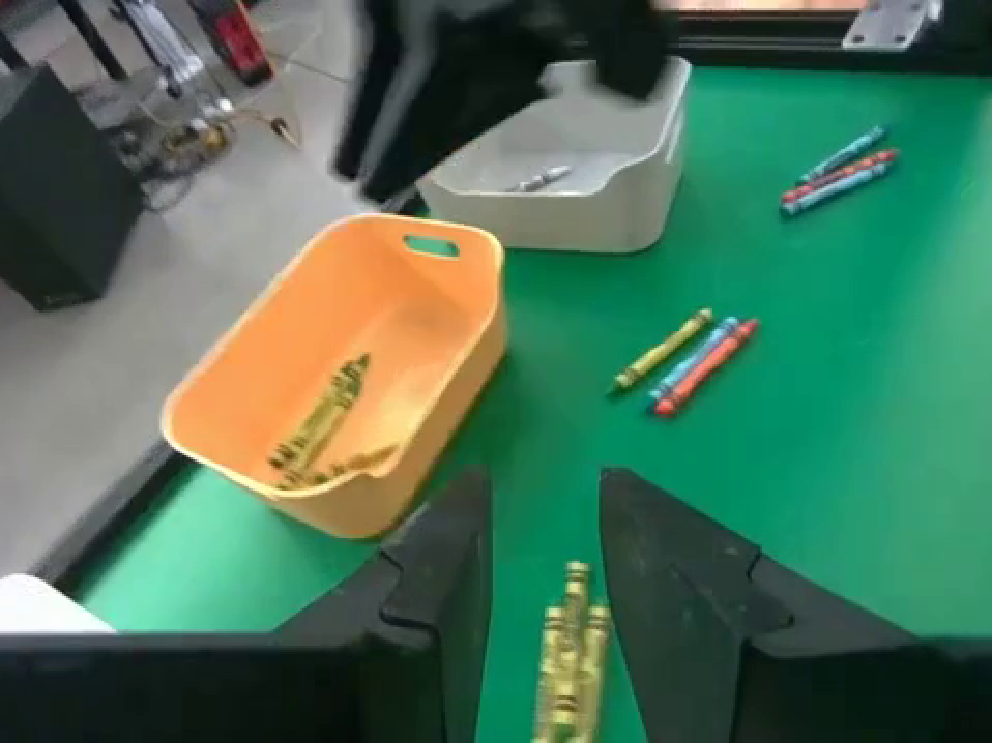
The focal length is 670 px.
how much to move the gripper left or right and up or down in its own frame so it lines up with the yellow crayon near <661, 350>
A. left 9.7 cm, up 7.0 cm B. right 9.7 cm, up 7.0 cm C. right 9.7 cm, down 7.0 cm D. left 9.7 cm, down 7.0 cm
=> C
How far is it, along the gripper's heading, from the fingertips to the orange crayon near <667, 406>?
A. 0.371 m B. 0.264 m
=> B
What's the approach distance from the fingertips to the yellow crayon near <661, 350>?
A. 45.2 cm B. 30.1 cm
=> B
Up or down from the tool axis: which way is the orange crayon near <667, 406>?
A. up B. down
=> B
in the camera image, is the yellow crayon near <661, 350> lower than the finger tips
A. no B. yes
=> A
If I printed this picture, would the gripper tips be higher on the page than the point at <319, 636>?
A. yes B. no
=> A
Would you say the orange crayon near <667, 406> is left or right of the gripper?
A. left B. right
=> B
